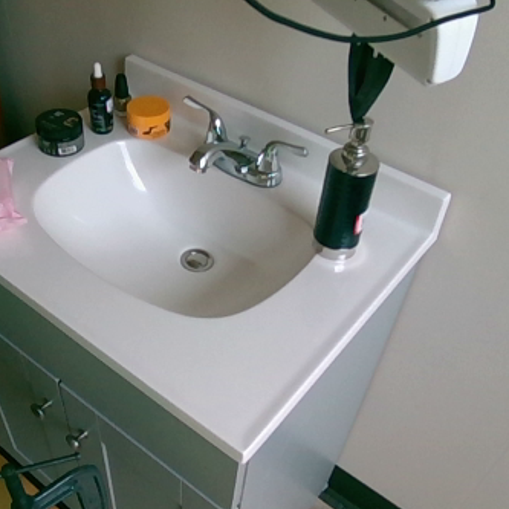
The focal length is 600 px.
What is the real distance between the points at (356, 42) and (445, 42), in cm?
12.8
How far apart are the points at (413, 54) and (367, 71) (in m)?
0.08
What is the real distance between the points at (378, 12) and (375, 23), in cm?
1.1
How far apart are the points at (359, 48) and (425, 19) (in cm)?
10.1
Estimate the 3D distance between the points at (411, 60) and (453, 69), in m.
0.04
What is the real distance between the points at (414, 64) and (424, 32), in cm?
3.0
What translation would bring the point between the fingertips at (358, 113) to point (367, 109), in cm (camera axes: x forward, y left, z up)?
-1.4, -0.7, 0.1
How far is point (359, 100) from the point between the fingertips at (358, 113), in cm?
3.0
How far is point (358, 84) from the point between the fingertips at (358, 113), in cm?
4.2
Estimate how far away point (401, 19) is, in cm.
54.7
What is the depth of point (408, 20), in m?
0.54
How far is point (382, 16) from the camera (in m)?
0.57
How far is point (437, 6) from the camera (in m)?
0.50
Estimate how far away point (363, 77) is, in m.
0.63
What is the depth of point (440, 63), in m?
0.53
